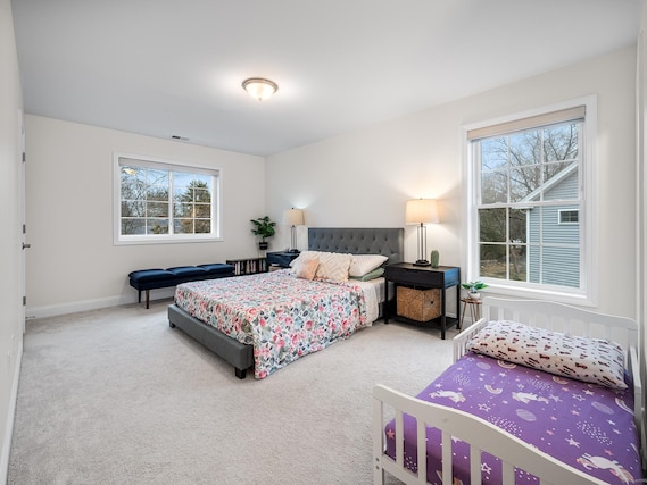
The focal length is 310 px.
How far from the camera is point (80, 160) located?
425 cm

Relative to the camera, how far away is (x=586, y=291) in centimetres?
290

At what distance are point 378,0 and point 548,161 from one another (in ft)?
7.62

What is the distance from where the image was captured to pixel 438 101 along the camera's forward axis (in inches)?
143

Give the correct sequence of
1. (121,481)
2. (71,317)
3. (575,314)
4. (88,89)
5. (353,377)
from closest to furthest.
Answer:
(121,481) < (575,314) < (353,377) < (88,89) < (71,317)

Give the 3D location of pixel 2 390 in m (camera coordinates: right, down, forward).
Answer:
(-1.64, 0.76, 1.56)

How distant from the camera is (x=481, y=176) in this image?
11.8 feet

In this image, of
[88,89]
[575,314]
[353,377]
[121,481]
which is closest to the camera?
[121,481]

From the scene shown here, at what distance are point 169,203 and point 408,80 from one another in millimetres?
4149

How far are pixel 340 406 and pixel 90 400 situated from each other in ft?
5.67

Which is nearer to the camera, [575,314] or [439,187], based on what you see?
[575,314]

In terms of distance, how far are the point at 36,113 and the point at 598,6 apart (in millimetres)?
5691

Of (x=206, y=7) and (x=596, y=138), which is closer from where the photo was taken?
(x=206, y=7)

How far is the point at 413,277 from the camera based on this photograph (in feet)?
11.5

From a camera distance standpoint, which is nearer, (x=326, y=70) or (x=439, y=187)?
(x=326, y=70)

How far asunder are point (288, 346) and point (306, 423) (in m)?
0.82

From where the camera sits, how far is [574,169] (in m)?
3.01

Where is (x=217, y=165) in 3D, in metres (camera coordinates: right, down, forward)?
(-1.93, -1.40, 5.64)

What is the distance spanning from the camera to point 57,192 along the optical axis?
4094 mm

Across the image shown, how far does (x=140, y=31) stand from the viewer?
7.49 ft

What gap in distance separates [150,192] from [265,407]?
427 centimetres

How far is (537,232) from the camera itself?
3.22 meters

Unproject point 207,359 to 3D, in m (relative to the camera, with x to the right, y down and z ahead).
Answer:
(-1.05, 1.06, 2.80)
